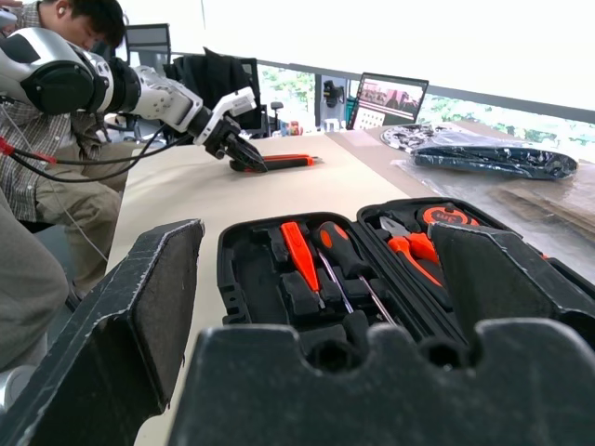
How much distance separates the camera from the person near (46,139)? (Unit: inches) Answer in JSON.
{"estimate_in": 44.7}

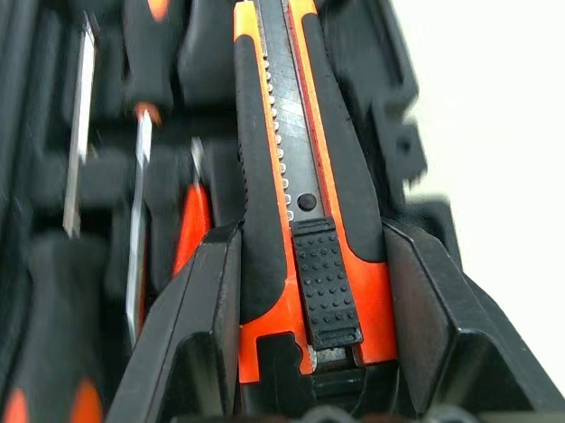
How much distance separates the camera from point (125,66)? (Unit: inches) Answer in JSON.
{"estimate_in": 5.8}

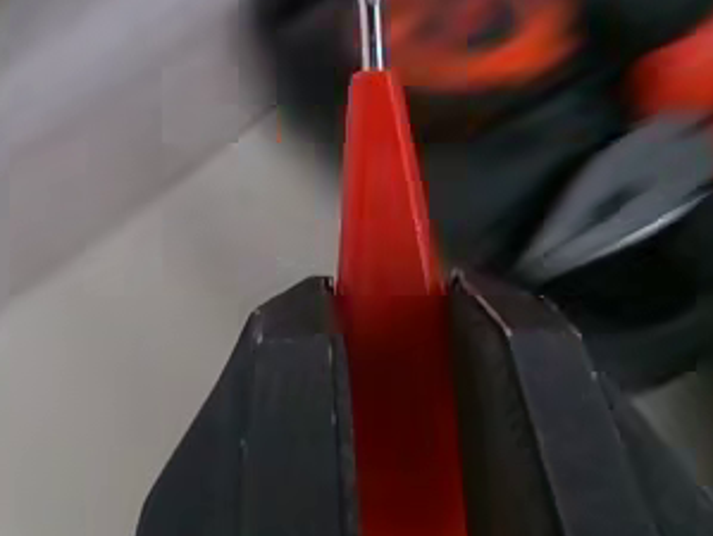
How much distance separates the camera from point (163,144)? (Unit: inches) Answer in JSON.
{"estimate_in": 10.1}

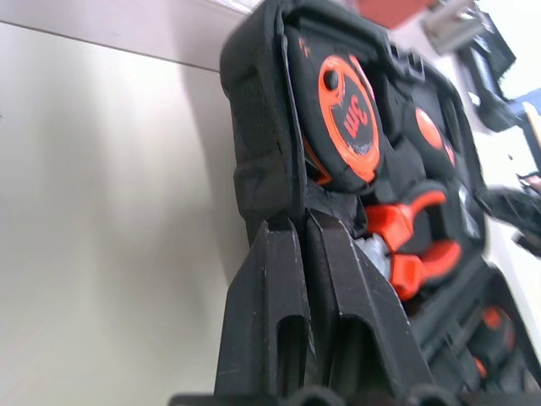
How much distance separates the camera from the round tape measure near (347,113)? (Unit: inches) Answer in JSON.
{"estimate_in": 5.0}

